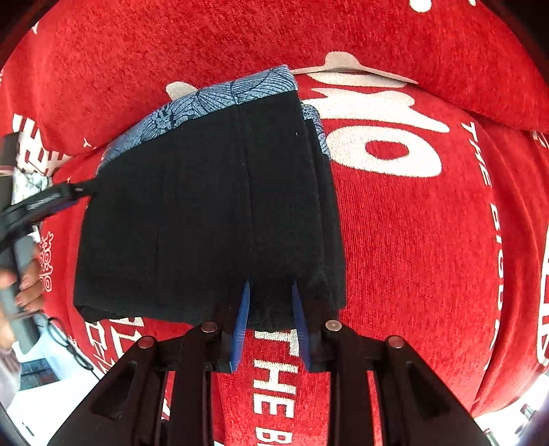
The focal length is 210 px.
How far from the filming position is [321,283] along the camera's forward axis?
0.119 meters

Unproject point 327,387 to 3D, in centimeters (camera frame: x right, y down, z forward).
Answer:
(5.1, 13.4, 14.4)

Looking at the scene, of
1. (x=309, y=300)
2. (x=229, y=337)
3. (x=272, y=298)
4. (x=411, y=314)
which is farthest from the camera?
(x=411, y=314)

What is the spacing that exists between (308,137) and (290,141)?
0.013m

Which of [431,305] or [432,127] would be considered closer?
[431,305]

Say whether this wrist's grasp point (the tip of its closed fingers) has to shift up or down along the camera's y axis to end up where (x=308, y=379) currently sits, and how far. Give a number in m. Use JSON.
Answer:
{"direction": "down", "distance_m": 0.089}

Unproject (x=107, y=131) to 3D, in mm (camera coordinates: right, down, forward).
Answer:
(-285, -179, 256)

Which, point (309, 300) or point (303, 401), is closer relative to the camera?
point (309, 300)

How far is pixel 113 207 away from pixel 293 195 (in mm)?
170

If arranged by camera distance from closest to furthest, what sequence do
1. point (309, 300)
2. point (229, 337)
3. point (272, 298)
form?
point (229, 337) < point (309, 300) < point (272, 298)

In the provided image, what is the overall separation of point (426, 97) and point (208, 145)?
27.0 centimetres

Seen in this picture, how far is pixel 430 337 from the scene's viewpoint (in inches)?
5.08

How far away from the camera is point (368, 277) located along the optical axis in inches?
6.04

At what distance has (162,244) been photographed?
0.464 feet

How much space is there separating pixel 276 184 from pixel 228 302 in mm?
74

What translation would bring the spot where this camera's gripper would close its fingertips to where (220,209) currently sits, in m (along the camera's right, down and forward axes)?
(-0.033, -0.052, 0.004)

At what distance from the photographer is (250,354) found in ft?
0.537

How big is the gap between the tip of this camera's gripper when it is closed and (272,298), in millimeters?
13

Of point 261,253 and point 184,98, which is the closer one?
point 261,253

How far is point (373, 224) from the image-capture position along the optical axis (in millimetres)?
161

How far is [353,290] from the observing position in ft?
0.505

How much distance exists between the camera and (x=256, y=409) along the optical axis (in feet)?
0.505

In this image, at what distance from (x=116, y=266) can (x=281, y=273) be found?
0.474 ft

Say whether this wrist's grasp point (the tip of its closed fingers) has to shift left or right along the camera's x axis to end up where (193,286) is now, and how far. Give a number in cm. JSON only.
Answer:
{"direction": "left", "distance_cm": 5.1}

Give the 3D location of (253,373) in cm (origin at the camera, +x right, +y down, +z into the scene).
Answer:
(-1.5, 12.6, 16.0)

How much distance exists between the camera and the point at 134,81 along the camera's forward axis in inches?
7.00

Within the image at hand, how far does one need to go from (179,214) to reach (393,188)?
0.583 ft
